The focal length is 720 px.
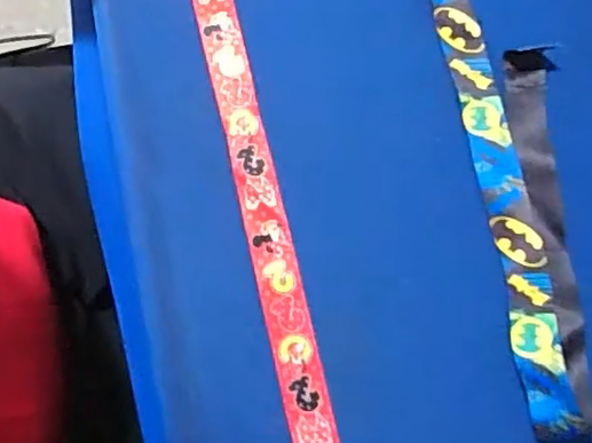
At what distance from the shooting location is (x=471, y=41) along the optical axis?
0.359m

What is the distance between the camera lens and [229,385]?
0.349 metres

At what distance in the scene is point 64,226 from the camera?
0.426 meters

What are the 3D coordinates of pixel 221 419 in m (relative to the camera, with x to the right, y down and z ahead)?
(-0.036, 0.091, 0.350)

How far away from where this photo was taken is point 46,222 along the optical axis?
0.424 metres

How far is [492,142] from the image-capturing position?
35.5 centimetres

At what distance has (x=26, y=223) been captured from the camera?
41.9cm

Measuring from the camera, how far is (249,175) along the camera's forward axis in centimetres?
34.5

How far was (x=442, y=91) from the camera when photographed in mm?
362

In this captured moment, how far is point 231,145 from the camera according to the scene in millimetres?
346
